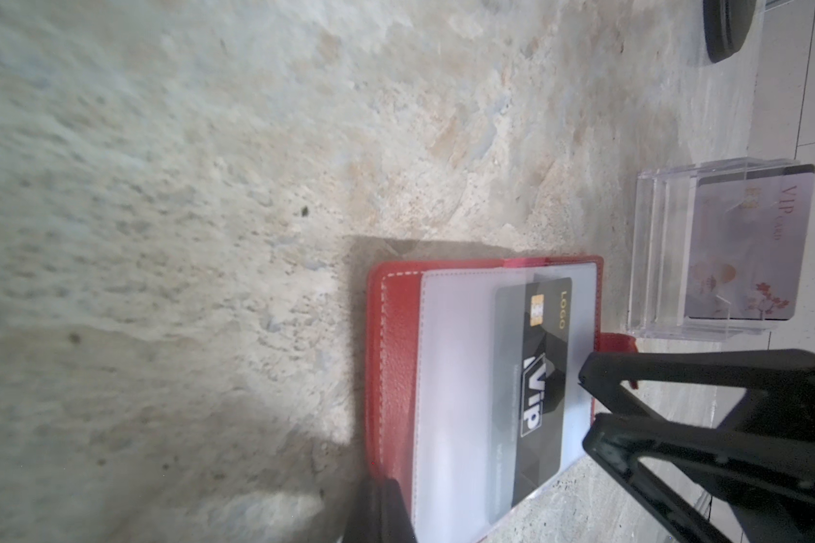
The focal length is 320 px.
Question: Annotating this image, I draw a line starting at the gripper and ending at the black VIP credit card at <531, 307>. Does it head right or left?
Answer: Right.

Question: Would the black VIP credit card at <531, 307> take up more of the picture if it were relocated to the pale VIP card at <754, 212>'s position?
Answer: No.

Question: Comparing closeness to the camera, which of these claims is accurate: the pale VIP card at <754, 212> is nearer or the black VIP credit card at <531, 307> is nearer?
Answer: The black VIP credit card is nearer.

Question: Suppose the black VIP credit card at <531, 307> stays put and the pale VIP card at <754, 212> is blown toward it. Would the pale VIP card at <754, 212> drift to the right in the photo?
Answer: No.

